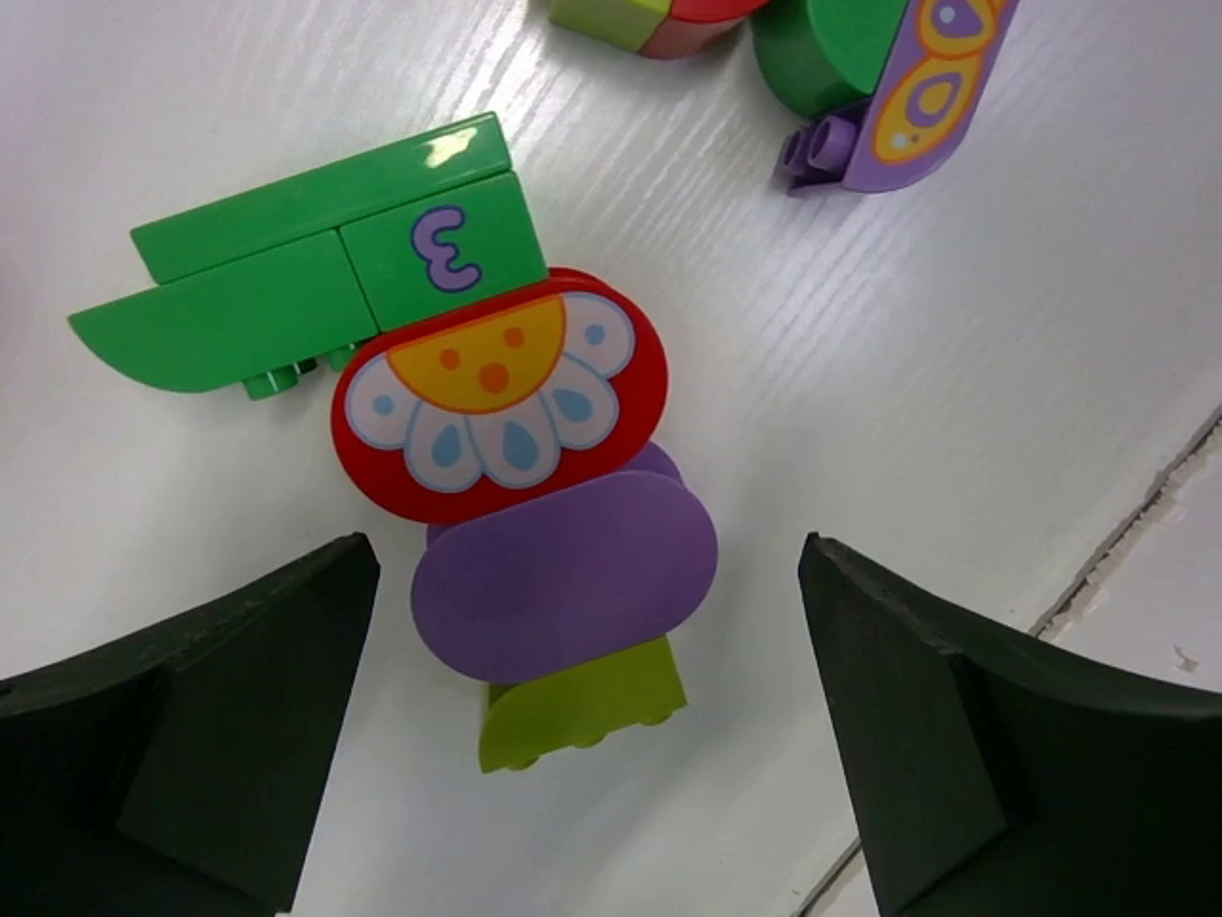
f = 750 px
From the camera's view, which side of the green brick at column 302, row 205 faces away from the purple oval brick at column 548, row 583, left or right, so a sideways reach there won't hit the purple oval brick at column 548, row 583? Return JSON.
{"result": "left"}
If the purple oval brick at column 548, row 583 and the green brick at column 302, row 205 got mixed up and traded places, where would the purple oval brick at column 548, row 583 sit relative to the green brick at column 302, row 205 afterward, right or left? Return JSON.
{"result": "left"}
